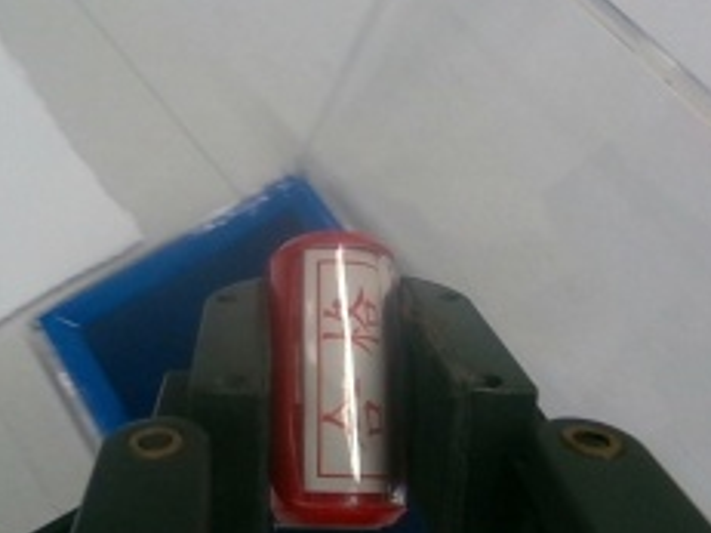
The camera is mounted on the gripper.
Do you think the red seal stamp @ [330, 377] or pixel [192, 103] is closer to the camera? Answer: The red seal stamp @ [330, 377].
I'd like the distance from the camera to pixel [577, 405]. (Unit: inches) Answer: 7.5 in.
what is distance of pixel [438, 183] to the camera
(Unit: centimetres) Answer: 21.5 cm.
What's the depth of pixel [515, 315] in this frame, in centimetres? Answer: 19.9 cm.
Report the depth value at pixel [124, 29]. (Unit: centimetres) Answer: 23.0 cm.
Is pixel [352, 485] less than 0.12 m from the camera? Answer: Yes.
